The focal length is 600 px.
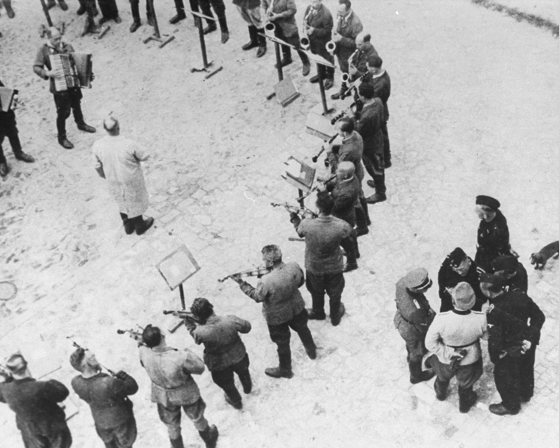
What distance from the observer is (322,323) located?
7.72m

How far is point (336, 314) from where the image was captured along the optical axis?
7549mm

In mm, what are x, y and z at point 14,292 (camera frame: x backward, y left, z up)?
(-8258, 3651, -940)

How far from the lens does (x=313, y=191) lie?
338 inches

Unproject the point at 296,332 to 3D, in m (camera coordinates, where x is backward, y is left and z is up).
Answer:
(-7.42, -0.21, -1.35)

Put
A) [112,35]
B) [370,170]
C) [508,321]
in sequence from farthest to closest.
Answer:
[112,35] → [370,170] → [508,321]

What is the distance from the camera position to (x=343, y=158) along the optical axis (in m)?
8.15

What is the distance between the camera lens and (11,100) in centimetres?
943

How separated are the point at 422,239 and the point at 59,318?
16.8 ft

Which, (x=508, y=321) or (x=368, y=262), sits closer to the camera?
(x=508, y=321)

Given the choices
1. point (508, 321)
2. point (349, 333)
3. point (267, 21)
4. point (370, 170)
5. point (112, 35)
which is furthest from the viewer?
point (112, 35)

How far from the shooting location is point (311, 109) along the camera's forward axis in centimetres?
1079

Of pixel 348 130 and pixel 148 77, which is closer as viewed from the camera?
pixel 348 130

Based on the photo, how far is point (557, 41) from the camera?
1188 centimetres

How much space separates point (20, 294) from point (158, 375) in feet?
11.1

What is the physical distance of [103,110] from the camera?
37.6 feet

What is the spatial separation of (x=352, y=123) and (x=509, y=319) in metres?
3.39

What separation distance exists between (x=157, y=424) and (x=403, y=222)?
4.48 meters

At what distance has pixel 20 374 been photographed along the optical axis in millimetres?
5636

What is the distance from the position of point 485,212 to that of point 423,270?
1373 mm

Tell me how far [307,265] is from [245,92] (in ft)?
17.8

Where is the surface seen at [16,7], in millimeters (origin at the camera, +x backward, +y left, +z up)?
(-14062, 6175, 5079)
